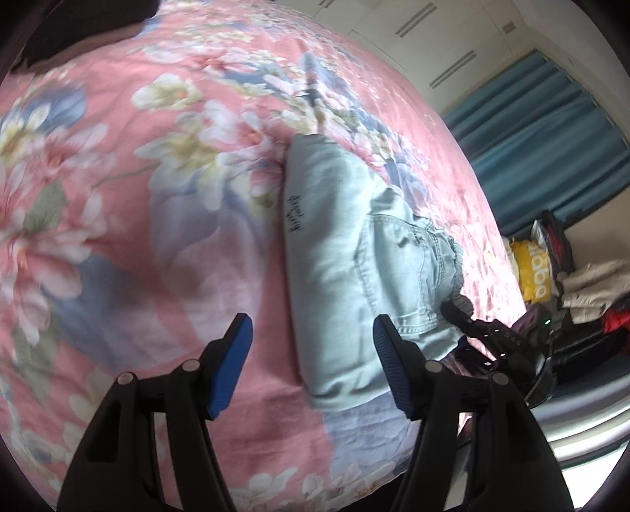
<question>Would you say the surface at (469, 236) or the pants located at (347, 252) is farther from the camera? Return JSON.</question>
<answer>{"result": "surface at (469, 236)"}</answer>
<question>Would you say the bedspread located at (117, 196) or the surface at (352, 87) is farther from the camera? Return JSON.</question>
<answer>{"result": "surface at (352, 87)"}</answer>
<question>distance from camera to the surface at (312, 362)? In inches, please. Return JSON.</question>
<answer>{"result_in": 5.6}</answer>
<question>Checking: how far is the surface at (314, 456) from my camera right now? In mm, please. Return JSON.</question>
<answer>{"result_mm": 126}</answer>
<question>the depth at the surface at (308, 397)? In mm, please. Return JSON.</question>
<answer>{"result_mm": 142}</answer>
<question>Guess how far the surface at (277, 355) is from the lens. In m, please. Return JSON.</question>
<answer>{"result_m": 0.150}</answer>
